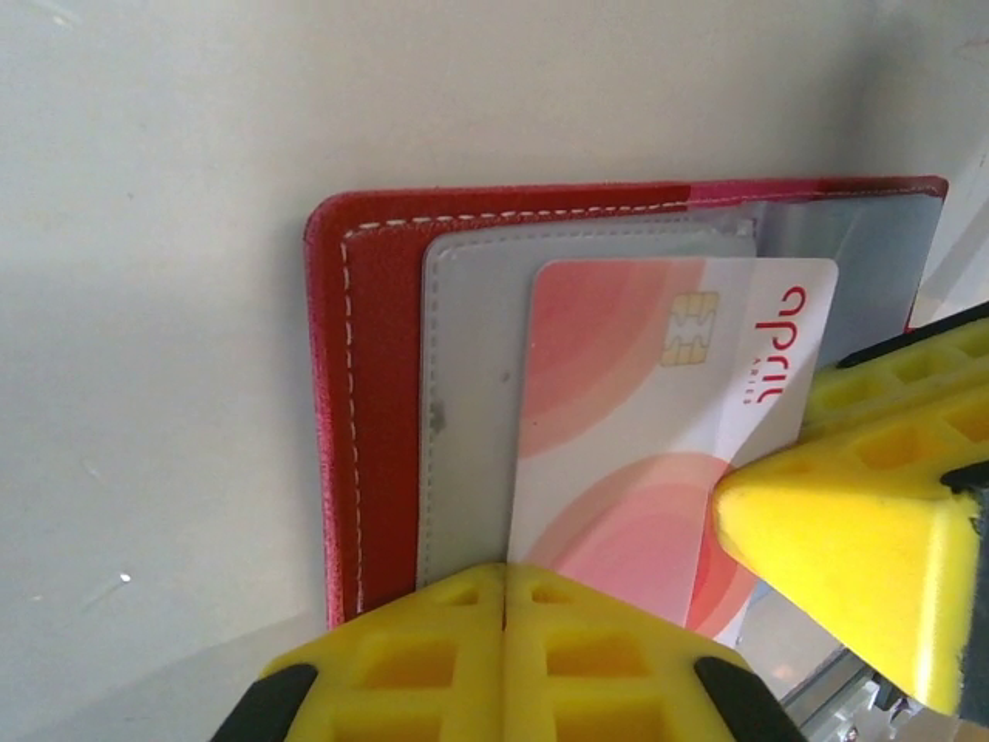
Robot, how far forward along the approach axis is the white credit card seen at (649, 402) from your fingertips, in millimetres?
approx. 11 millimetres
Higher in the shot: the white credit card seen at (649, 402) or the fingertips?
the white credit card seen at (649, 402)
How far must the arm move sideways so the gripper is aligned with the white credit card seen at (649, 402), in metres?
right: 0.021 metres
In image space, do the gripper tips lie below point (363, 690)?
no
